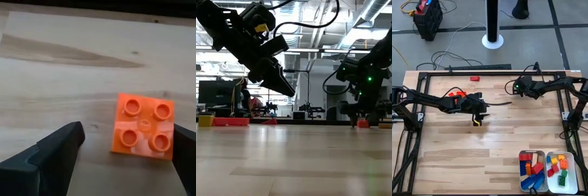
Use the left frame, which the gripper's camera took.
Input: Looking at this photo, what's the depth of the square orange block at x=144, y=126?
Output: ~0.095 meters
Input: Find the gripper displacement, left-right and up-down in the camera view, that aligns it with the square orange block at x=144, y=126.
Output: right 0.009 meters and up 0.008 meters
